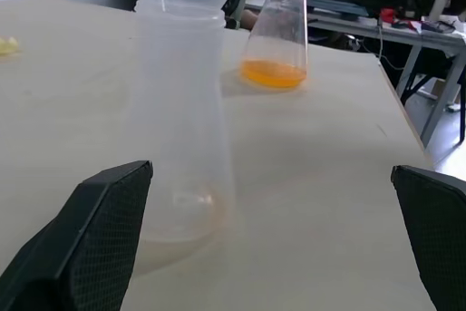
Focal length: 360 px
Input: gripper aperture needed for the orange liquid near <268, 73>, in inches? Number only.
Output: 1.2
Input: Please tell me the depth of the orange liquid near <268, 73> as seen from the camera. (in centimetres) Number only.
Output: 45.9
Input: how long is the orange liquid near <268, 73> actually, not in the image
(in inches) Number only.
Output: 3.3
